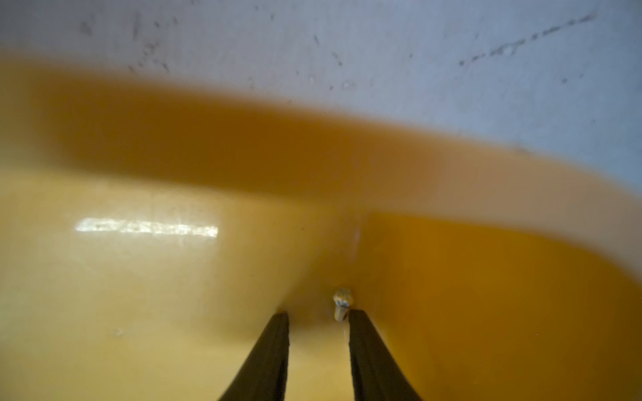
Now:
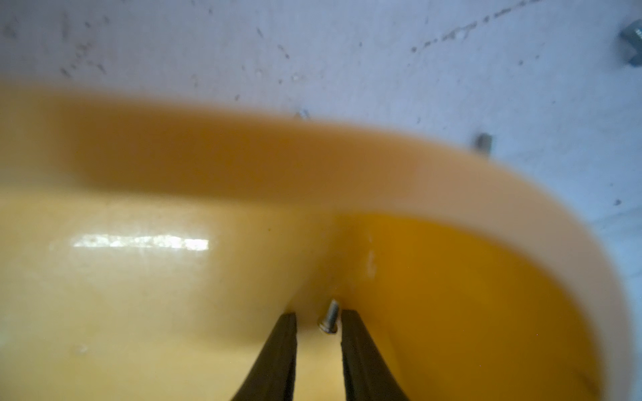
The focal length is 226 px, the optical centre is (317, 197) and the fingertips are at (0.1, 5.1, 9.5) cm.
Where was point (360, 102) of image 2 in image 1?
[406, 111]
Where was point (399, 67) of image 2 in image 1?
[445, 79]
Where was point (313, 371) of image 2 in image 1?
[333, 371]
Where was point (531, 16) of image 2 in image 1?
[579, 34]
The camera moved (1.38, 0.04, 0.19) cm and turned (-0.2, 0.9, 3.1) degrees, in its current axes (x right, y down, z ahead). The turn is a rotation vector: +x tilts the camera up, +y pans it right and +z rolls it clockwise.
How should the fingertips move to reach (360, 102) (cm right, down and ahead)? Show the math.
Match in image 1: (406, 111)
Lens distortion: small
With the camera's turn undone = (406, 111) rotated by (0.2, -0.9, -3.1) degrees = (397, 106)
Parallax in x = 397 − 360 = 37 px
Pixels from centre = 397 − 317 = 80 px
Depth = (focal length × move right − pixels from centre × move ahead) ÷ parallax = (226 × 1.38 − 80 × 0.19) ÷ 37 = (311.88 − 15.2) ÷ 37 = 296.68 ÷ 37 = 8.0 cm
Right of the camera ≈ 1.6 cm
Down from the camera ≈ -3.1 cm
Offset = (right, down, depth) − fingertips = (1.6, -3.1, 8.0) − (0.1, 5.1, 9.5) = (1.5, -8.2, -1.5) cm
Between the fingers? no
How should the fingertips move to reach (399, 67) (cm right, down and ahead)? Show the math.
Match in image 1: (445, 79)
Lens distortion: small
With the camera's turn undone = (445, 79) rotated by (0.2, -0.9, -3.1) degrees = (434, 72)
Parallax in x = 434 − 399 = 35 px
Pixels from centre = 434 − 317 = 117 px
Depth = (focal length × move right − pixels from centre × move ahead) ÷ parallax = (226 × 1.38 − 117 × 0.19) ÷ 35 = (311.88 − 22.23) ÷ 35 = 289.65 ÷ 35 = 8.3 cm
Right of the camera ≈ 3.0 cm
Down from the camera ≈ -4.5 cm
Offset = (right, down, depth) − fingertips = (3.0, -4.5, 8.3) − (0.1, 5.1, 9.5) = (2.9, -9.6, -1.2) cm
Between the fingers? no
